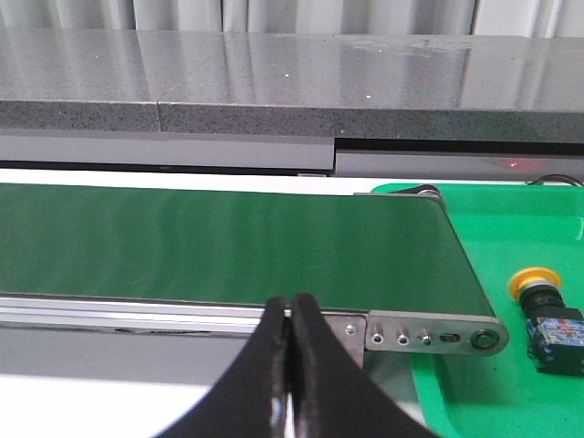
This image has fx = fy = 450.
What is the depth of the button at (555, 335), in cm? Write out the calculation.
Actual size ≈ 8.6 cm
Edges: (535, 267), (567, 375)
Size in the image = √((567 − 535)² + (375 − 267)²) = 113 px
Distance from the camera = focal length × actual size ÷ size in the image = 450 × 8.6 ÷ 113 = 34.2 cm
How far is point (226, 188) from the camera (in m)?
0.568
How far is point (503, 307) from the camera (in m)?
0.377
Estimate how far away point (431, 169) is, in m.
0.598
